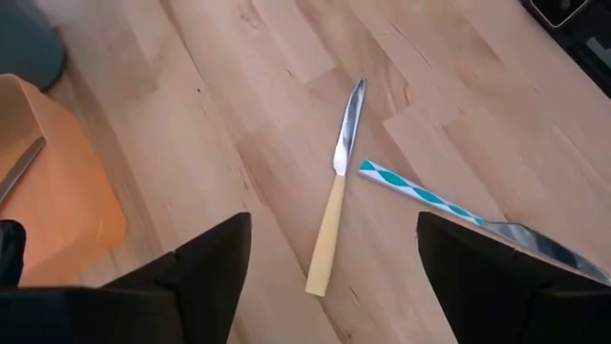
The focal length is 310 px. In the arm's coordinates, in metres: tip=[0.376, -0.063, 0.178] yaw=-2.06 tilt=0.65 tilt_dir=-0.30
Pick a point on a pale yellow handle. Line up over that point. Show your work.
Pale yellow handle: pixel (328, 220)
Where the gripper would land: (348, 252)
Offset right in the image ≈ -0.018 m
Offset up in the image ≈ 0.029 m
Image right, in the arm's axes = (cos(yaw), sin(yaw)) = (cos(-2.06), sin(-2.06)) = (-0.470, -0.883)
Image up, in the arm's axes = (-sin(yaw), cos(yaw)) = (0.883, -0.470)
Move = offset right × image right + offset up × image up = -0.018 × (-0.470, -0.883) + 0.029 × (0.883, -0.470) = (0.034, 0.002) m
Goal = tip + move = (0.376, -0.063) + (0.034, 0.002) = (0.410, -0.061) m
Distance to move = √(0.034² + 0.002²) = 0.034 m
Already lined up (within 0.02 m)? 0.034 ≥ 0.02, so no
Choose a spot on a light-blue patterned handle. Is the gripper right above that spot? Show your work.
Light-blue patterned handle: pixel (419, 191)
Where the gripper would land: (348, 252)
Offset right in the image ≈ 0.067 m
Offset up in the image ≈ 0.053 m
Image right, in the arm's axes = (cos(yaw), sin(yaw)) = (cos(-2.06), sin(-2.06)) = (-0.470, -0.883)
Image up, in the arm's axes = (-sin(yaw), cos(yaw)) = (0.883, -0.470)
Move = offset right × image right + offset up × image up = 0.067 × (-0.470, -0.883) + 0.053 × (0.883, -0.470) = (0.015, -0.084) m
Goal = tip + move = (0.376, -0.063) + (0.015, -0.084) = (0.391, -0.147) m
Distance to move = √(0.015² + (-0.084)²) = 0.085 m
Lined up (within 0.02 m)? 0.085 ≥ 0.02, so no
